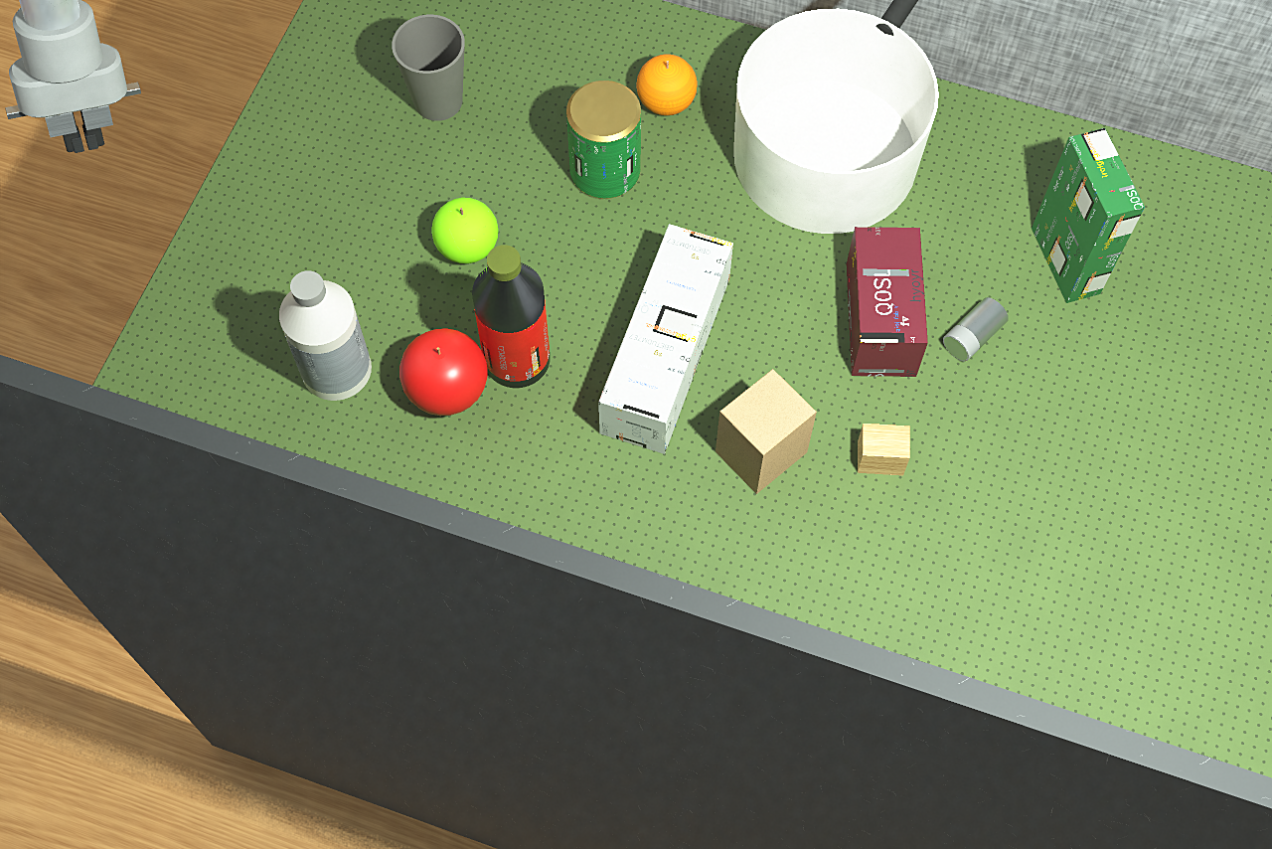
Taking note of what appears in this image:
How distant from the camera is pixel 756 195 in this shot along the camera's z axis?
1725mm

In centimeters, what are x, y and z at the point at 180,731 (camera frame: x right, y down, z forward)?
(-64.8, 43.6, 237.9)

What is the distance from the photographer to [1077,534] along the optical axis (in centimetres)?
158.5

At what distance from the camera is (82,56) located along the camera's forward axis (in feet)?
4.754

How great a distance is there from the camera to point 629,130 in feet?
5.412

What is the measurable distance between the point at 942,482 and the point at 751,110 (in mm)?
462

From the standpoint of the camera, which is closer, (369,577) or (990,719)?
(990,719)

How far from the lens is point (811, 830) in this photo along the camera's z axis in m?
1.582

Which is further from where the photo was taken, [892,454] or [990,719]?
[892,454]

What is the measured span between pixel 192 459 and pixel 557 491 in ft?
1.492

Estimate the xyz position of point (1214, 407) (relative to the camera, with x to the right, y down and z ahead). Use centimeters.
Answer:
(56.8, -1.7, 164.2)

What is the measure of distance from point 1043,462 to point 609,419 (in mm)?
422

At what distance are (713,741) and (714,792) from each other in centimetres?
18.2

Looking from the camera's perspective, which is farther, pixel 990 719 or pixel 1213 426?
pixel 1213 426

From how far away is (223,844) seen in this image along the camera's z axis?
2312 mm

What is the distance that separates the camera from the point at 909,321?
1599 millimetres

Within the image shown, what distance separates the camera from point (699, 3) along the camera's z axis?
7.323ft
